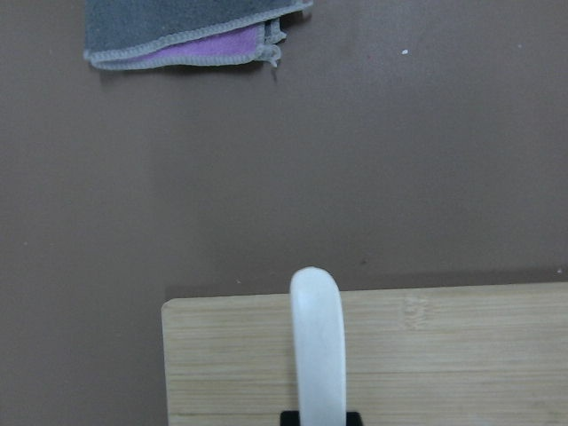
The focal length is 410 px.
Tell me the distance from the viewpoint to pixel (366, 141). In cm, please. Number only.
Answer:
24.0
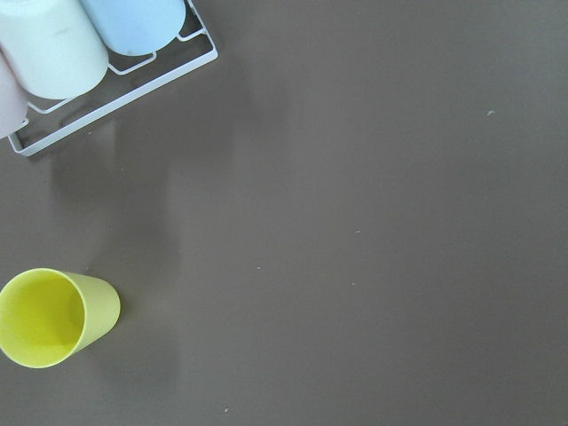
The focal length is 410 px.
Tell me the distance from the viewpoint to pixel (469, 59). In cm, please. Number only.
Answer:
41.1
